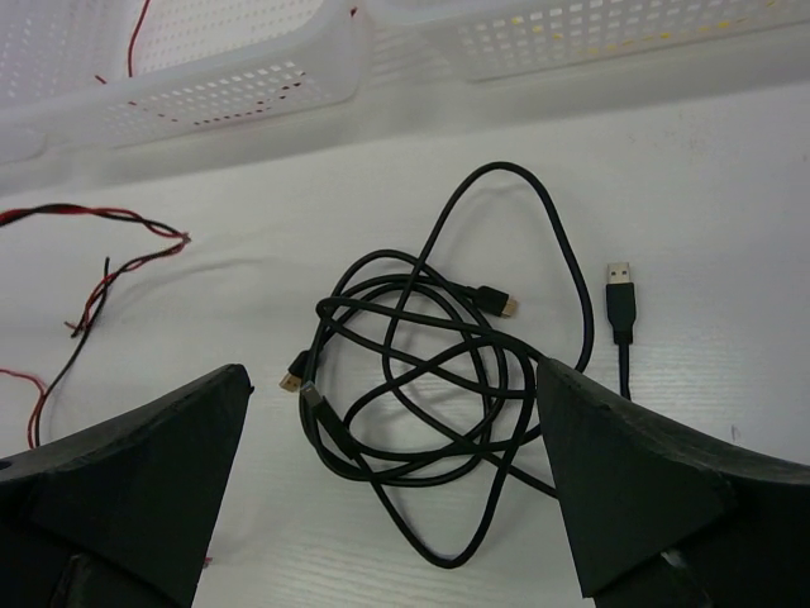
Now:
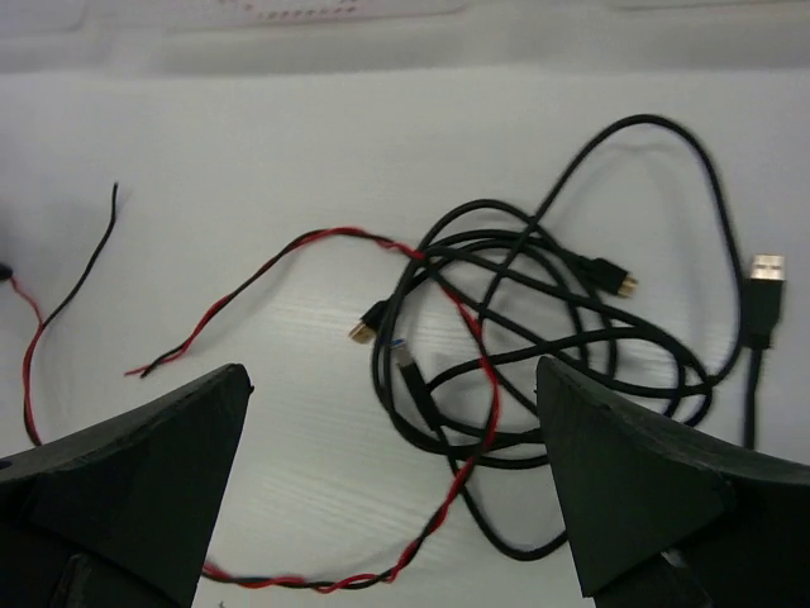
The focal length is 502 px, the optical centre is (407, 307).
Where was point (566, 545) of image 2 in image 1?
[486, 550]
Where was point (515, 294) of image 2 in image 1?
[416, 332]
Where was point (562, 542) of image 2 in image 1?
[477, 546]
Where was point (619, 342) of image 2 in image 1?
[508, 357]
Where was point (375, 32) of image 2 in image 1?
[283, 125]
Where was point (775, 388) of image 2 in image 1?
[641, 377]
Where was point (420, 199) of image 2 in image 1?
[331, 258]
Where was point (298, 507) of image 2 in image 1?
[248, 554]
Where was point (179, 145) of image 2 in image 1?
[128, 241]
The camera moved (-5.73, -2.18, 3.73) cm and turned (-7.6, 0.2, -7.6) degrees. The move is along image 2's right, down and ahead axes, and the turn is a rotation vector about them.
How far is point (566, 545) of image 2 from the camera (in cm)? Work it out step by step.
In image 1: (486, 550)
Lens distortion: small
Without the rotation = (486, 550) rotated by (7.6, -0.2, 7.6) degrees = (453, 480)
Shift in x = 453 - 566 = -113 px
Pixels from centre = 453 - 407 = 46 px
Depth = (focal length * move right - pixels from centre * move ahead) / shift = (502 * (-5.73) - 46 * 3.73) / (-113) = (-2876.46 - 171.58) / (-113) = -3048.04 / (-113) = 27.0 cm
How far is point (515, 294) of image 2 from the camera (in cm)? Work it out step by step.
In image 1: (416, 332)
Lens distortion: small
Without the rotation = (416, 332) rotated by (7.6, -0.2, 7.6) degrees = (415, 266)
Shift in x = 415 - 515 = -100 px
Pixels from centre = 415 - 407 = 8 px
Depth = (focal length * move right - pixels from centre * move ahead) / shift = (502 * (-5.73) - 8 * 3.73) / (-100) = (-2876.46 - 29.84) / (-100) = -2906.3 / (-100) = 29.1 cm
